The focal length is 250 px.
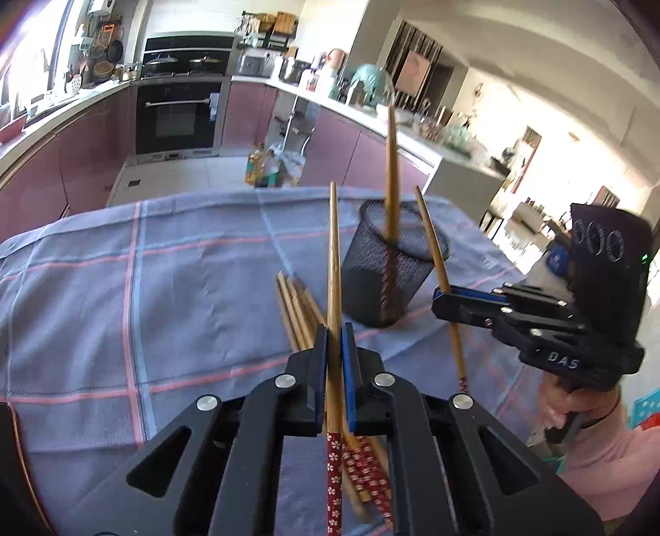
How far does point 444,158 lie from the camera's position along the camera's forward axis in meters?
0.698

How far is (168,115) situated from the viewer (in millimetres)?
1536

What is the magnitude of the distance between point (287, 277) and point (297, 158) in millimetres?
1542

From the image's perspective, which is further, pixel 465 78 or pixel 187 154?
pixel 465 78

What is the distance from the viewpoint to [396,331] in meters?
0.248

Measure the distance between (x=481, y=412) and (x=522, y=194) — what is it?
603.1 centimetres

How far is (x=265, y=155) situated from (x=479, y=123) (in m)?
4.540

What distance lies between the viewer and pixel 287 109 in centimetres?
160.6

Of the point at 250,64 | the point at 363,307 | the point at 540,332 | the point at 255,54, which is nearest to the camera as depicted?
the point at 540,332

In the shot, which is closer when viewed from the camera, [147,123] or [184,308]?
[184,308]

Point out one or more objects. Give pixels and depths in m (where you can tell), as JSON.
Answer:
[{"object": "checked cloth", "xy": [166, 297], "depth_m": 0.191}, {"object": "mesh holder", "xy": [392, 279]}, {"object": "chopstick", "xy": [333, 256]}]

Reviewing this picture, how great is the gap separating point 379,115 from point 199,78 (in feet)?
5.343

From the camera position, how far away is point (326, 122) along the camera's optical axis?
1196 millimetres

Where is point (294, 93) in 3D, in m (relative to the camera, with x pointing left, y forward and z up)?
(0.257, 1.424, 1.176)

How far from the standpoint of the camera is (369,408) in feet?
0.227

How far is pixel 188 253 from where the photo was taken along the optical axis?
23.5 centimetres

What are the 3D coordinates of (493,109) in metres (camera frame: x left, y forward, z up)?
(-3.326, 3.694, 3.237)

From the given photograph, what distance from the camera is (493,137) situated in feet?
13.783
